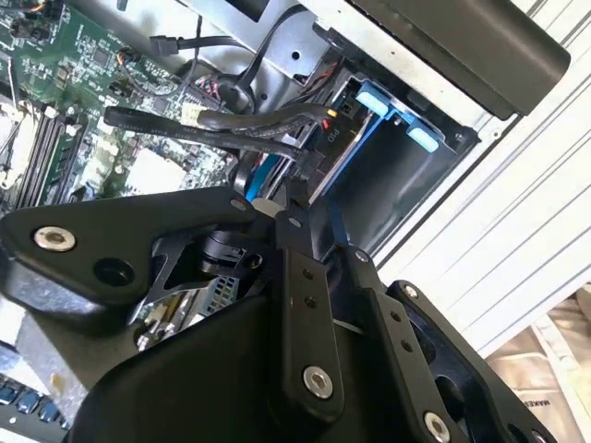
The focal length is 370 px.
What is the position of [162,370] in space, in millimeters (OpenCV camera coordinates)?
(-22, 25, 60)

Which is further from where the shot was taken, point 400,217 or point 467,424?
point 400,217

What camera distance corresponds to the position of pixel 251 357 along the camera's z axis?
7.1cm

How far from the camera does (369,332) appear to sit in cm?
8.7

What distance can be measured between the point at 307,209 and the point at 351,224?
136 millimetres

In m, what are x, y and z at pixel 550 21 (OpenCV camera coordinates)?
(0.203, -0.158, 0.287)

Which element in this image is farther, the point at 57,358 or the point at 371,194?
the point at 371,194

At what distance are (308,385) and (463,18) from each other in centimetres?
15.3

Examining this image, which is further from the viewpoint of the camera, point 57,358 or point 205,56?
point 205,56

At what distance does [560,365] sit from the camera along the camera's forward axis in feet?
1.721

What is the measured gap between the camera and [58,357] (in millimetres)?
61

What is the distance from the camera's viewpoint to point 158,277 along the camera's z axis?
0.289ft

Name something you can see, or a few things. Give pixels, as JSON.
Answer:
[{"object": "black wire connector", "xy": [308, 161]}]

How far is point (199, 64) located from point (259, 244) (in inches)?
10.12

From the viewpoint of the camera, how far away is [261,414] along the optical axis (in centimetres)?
6.2

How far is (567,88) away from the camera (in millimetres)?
307

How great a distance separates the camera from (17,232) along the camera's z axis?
6.4 cm

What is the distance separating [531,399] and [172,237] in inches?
24.07
